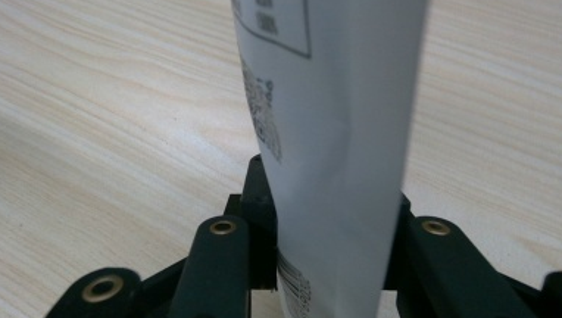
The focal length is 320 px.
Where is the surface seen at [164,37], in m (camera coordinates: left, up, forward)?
(0.074, 0.077, 0.202)

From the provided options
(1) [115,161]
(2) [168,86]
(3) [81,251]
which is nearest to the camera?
(3) [81,251]

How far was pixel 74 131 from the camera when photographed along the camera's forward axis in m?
0.163

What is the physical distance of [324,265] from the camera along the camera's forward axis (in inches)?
2.60

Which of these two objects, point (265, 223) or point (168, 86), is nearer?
point (265, 223)

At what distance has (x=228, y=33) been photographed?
206 mm

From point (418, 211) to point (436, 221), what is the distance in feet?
0.243

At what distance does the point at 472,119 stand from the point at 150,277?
0.175 metres

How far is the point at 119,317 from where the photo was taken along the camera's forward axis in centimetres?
5.2

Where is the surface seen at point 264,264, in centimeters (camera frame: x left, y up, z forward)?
(0.4, -2.7, 8.2)

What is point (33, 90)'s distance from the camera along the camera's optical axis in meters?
0.177

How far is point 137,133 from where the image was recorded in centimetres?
16.3

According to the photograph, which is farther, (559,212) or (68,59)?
(68,59)

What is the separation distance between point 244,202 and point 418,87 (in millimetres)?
147

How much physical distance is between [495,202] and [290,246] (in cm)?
12.3

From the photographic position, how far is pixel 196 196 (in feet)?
0.479

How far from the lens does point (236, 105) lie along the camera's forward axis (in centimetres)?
17.4
